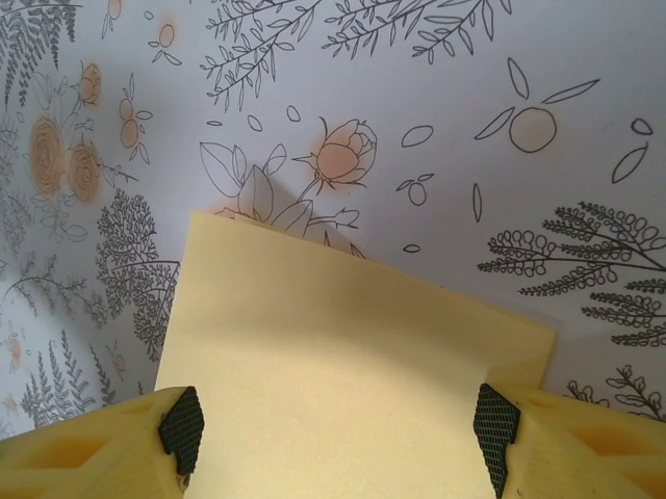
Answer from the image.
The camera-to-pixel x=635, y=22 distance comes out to 7.4 centimetres.
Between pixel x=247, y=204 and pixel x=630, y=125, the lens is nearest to pixel x=630, y=125.
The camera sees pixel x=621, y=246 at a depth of 7.8 centimetres.
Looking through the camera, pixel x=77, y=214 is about 19.6 centimetres away.
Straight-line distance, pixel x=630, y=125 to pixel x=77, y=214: 21.8 centimetres.
